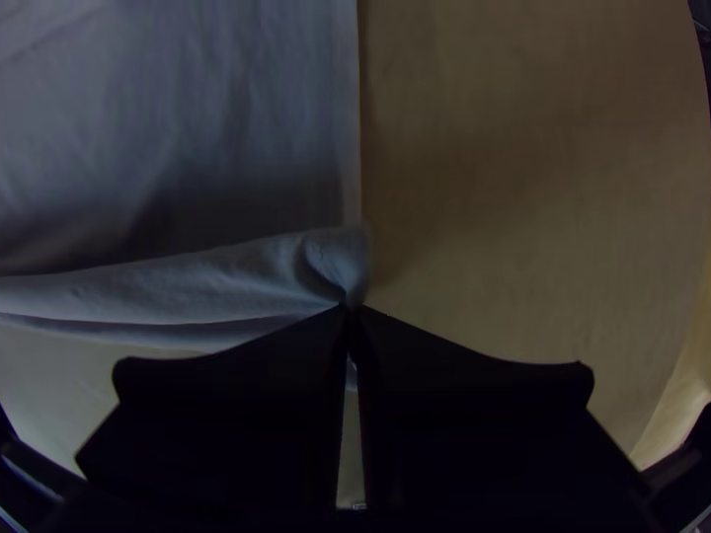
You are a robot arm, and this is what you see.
distance between the spot at (377, 228) and the spot at (555, 100) (centimeters): 11.8
camera range to the spot at (71, 173) (centimeters): 14.4
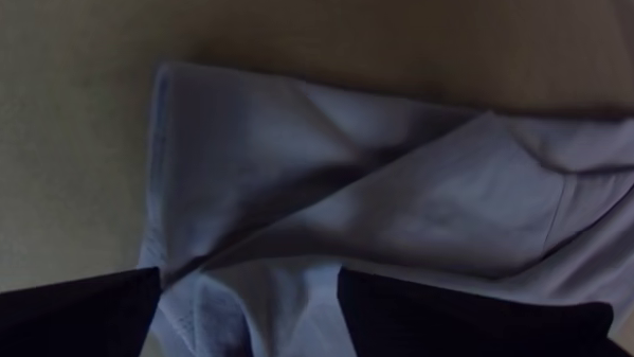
distance between the t-shirt @ (419, 200) and the spot at (43, 3) (centimeters): 19.3
camera range to the t-shirt @ (419, 200) (centimeters): 15.6
